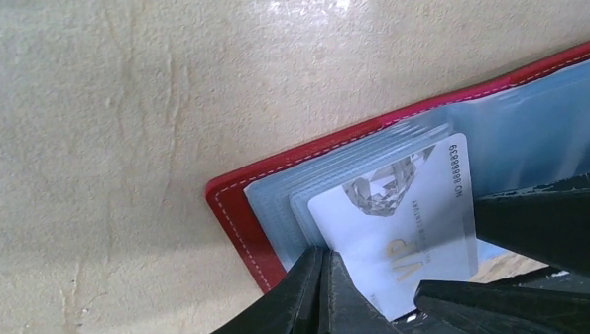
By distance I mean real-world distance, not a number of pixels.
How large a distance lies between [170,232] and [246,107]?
0.050 meters

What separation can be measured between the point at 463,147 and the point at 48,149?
11.6cm

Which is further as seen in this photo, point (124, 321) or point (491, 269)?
point (491, 269)

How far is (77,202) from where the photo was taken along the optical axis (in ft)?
0.408

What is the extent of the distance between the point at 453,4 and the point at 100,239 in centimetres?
12.3

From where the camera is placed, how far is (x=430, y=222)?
0.149 m

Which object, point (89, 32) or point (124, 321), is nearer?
point (89, 32)

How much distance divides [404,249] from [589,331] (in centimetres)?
6.7

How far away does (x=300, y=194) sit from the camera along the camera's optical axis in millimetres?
129

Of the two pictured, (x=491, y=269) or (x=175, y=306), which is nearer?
(x=175, y=306)

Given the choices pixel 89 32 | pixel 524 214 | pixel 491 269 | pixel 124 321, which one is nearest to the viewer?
pixel 89 32

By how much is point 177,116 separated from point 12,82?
0.114 ft

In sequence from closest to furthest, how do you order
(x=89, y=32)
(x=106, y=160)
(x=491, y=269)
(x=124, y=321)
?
(x=89, y=32), (x=106, y=160), (x=124, y=321), (x=491, y=269)

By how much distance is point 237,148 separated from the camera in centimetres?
12.6

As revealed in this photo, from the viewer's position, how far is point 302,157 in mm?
131

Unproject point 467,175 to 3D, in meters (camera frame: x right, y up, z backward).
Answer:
(0.059, -0.003, -0.140)

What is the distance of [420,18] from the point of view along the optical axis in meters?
0.114

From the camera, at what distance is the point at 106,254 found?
0.456 feet

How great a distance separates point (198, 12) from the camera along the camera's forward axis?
0.330ft

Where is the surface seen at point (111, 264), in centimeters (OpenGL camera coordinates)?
(-5.8, -3.1, -14.2)

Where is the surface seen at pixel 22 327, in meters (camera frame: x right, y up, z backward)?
(-0.090, -0.054, -0.150)

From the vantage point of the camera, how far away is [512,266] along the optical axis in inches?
8.53

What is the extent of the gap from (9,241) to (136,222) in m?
0.033
